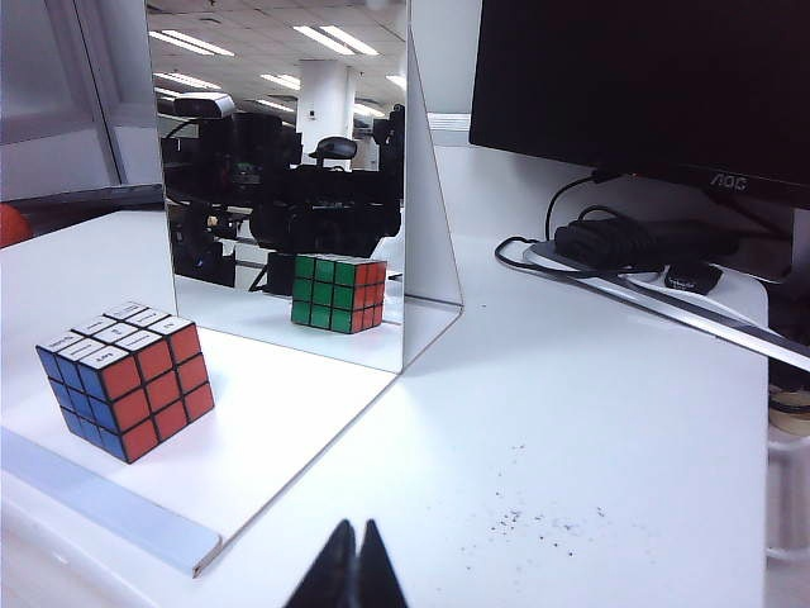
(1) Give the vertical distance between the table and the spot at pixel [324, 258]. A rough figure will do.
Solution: Its height is 62 millimeters.
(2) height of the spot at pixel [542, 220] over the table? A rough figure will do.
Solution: Its height is 0 millimeters.
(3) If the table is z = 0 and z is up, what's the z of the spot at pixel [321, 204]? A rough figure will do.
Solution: It's 98 millimeters up.
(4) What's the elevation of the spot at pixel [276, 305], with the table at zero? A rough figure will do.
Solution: Its height is 21 millimeters.
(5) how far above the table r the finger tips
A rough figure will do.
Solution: The drop is 123 millimeters.
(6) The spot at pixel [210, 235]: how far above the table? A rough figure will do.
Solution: Its height is 72 millimeters.
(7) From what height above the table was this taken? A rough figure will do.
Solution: It's 197 millimeters up.
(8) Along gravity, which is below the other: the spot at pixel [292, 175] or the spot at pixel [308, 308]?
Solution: It's the spot at pixel [308, 308].
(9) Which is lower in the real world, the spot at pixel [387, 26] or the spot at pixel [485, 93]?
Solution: It's the spot at pixel [485, 93].
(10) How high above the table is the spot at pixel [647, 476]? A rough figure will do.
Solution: It's 0 millimeters up.
